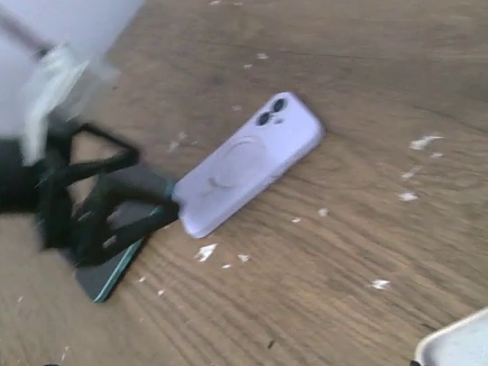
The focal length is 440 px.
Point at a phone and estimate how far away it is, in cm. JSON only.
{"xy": [284, 130], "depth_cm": 38.8}
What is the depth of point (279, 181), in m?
0.38
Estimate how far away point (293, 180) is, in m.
0.37
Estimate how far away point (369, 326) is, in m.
0.28
